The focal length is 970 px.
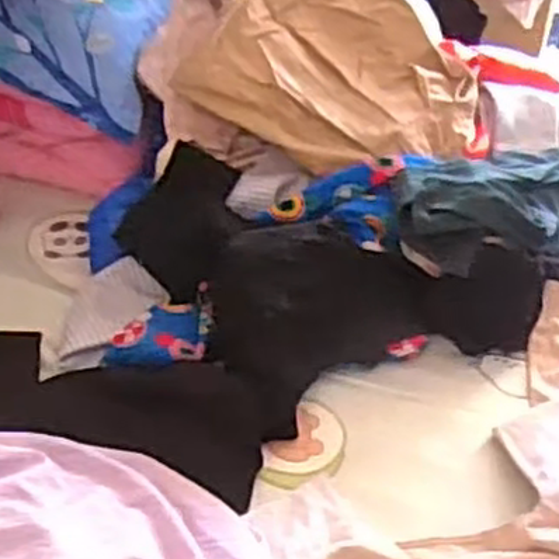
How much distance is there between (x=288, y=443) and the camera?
1158 mm

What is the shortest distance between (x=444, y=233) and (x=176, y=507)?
506 millimetres

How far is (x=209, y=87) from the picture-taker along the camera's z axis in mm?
1392

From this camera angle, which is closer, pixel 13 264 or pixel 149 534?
pixel 149 534

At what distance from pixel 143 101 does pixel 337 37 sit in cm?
29.6

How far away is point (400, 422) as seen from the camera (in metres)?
1.20

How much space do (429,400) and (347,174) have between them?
34.2cm

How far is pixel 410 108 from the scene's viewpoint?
1429 millimetres

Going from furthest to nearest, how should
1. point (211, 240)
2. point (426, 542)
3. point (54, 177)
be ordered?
point (54, 177)
point (211, 240)
point (426, 542)

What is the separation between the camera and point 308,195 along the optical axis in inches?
53.20

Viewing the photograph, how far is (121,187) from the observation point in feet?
4.81

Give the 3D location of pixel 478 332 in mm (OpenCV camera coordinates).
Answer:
(266, 70, 1284)

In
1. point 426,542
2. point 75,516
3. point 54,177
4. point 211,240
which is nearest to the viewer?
point 75,516

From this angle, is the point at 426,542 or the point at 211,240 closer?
the point at 426,542

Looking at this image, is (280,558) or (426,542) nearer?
(280,558)

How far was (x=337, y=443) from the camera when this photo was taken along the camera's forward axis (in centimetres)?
117.1

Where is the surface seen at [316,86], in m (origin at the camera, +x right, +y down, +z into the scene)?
(0.055, -0.267, 1.398)

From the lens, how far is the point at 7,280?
1.38m

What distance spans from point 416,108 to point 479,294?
0.31 metres

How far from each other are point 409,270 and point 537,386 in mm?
226

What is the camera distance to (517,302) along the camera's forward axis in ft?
4.21

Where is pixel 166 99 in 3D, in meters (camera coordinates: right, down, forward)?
(-0.153, -0.249, 1.424)

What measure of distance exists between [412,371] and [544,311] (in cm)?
20.4
